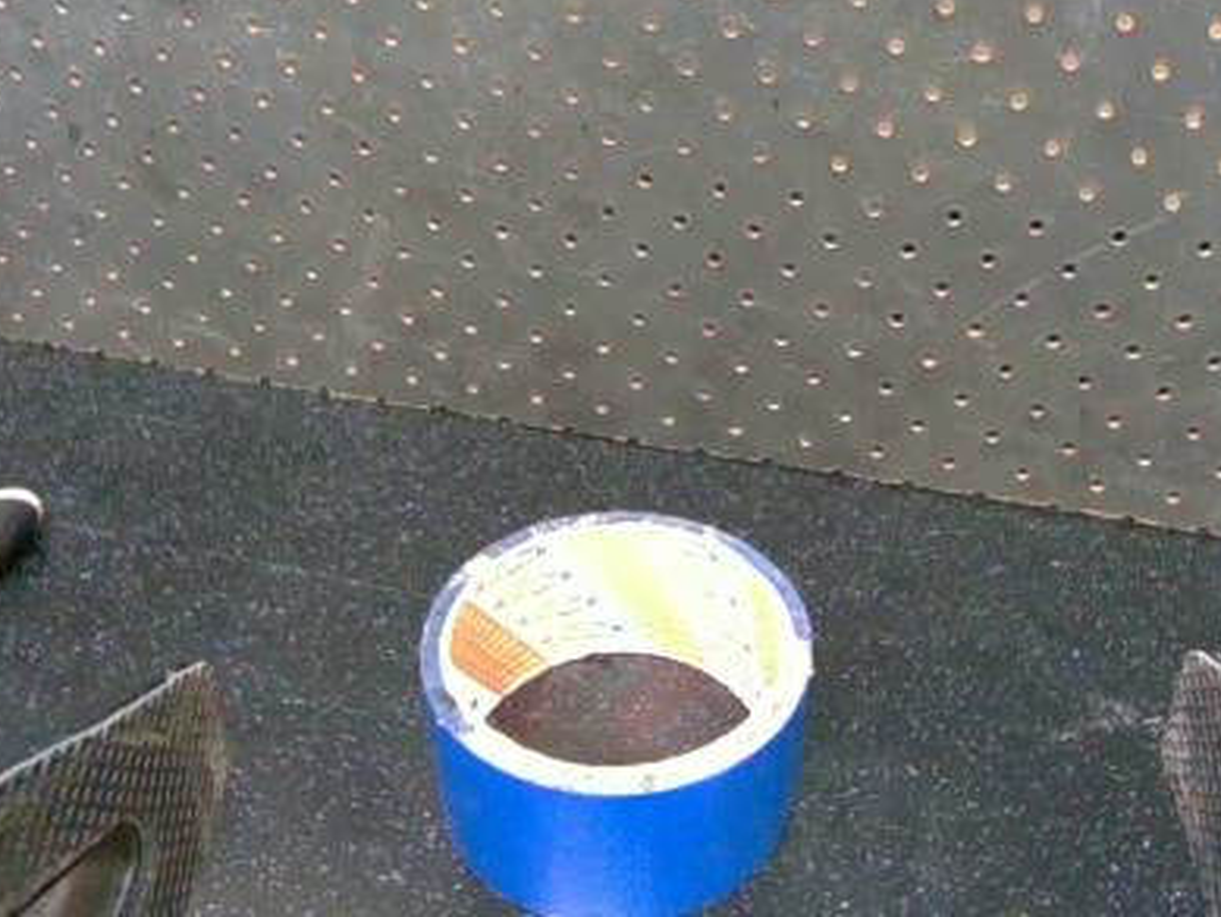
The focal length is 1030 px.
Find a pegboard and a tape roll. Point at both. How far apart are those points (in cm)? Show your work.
Pegboard: at (1084, 164), depth ≈ 31.3 cm
Tape roll: at (588, 836), depth ≈ 22.0 cm
Difference in the image plane ≈ 21.5 cm
Depth difference = 31.3 − 22.0 = 9.3 cm
Total distance = √(difference in the image plane² + depth difference²) = √(21.5² + 9.3²) = 23.4 cm
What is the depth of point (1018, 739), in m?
0.281
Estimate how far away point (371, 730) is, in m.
0.276
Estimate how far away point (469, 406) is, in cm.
40.2
